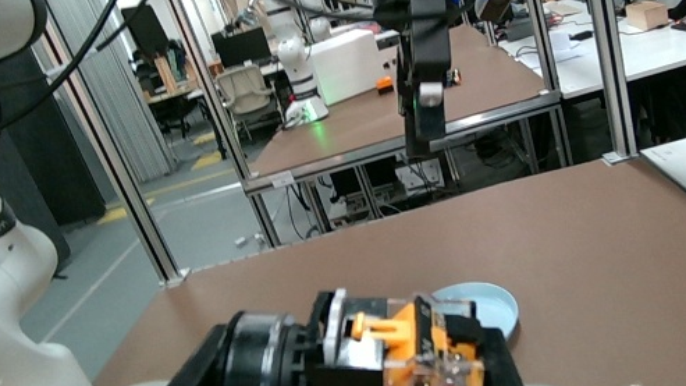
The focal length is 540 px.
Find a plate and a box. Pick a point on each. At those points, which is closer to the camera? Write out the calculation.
Plate: at (497, 305), depth ≈ 85.7 cm
Box: at (646, 14), depth ≈ 240.2 cm
Comparison: 85.7 < 240.2
Closer: plate
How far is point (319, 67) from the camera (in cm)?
266.4
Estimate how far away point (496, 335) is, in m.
0.15
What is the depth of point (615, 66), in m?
1.18
